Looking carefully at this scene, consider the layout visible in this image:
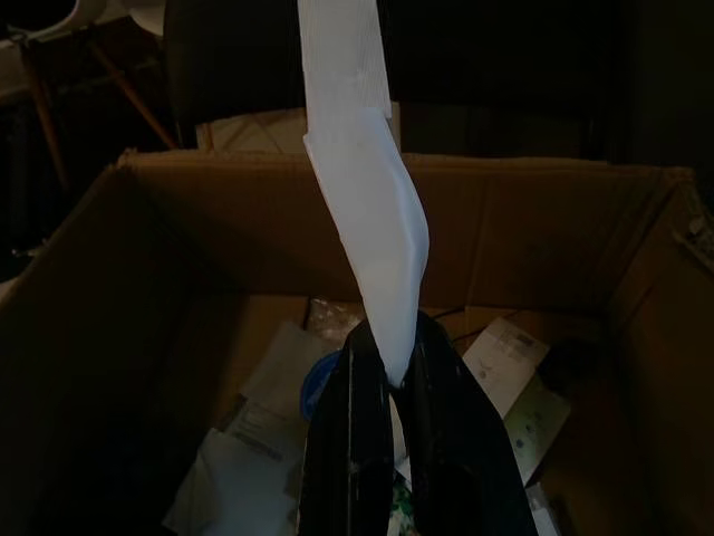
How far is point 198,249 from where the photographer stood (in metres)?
0.411

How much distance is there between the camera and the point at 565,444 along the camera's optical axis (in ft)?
1.110

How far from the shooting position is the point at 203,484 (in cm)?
32.7

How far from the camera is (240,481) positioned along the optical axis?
13.12 inches

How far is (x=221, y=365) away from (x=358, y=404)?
1.184ft

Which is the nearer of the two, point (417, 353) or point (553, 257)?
point (417, 353)

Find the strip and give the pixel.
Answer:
(364, 190)

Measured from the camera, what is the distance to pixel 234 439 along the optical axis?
1.153 feet

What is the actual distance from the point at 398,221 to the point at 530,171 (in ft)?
0.858

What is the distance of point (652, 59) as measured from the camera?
407 mm

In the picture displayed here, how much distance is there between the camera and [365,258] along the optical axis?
0.271 ft

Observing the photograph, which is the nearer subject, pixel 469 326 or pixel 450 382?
pixel 450 382

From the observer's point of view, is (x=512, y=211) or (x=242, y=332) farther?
(x=242, y=332)

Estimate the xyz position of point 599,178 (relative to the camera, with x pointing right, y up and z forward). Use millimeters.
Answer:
(161, 57, 306)

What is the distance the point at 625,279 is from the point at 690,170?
97mm

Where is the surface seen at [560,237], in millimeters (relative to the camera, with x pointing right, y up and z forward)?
(152, 19, 346)

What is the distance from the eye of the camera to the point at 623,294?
0.365 meters

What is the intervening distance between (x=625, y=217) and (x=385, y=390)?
1.031ft
